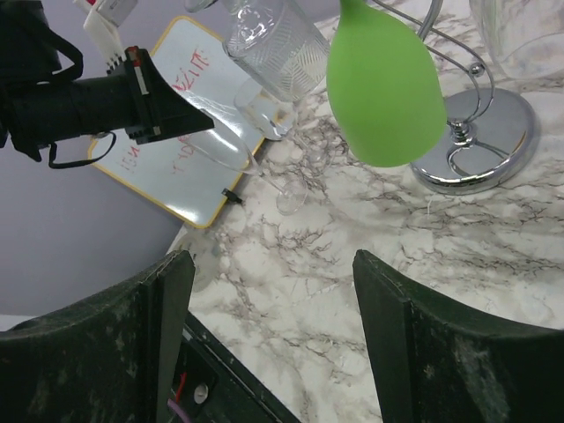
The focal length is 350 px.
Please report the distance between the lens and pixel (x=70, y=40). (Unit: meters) 0.644 m
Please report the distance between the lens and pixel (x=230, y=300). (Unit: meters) 0.585 m
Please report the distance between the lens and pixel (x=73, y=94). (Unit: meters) 0.337 m
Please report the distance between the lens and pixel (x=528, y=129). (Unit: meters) 0.373 m
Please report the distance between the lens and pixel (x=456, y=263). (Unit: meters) 0.378 m
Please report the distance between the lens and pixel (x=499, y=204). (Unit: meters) 0.377 m
